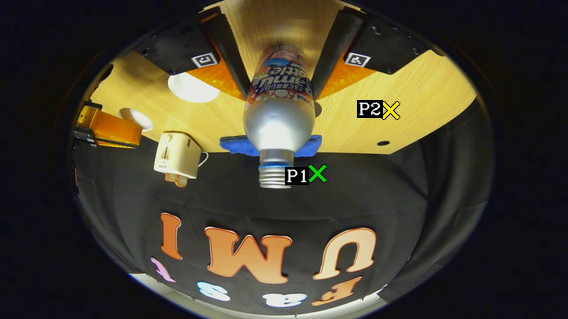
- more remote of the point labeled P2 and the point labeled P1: The point labeled P1.
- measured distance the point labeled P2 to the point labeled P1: 376 mm.
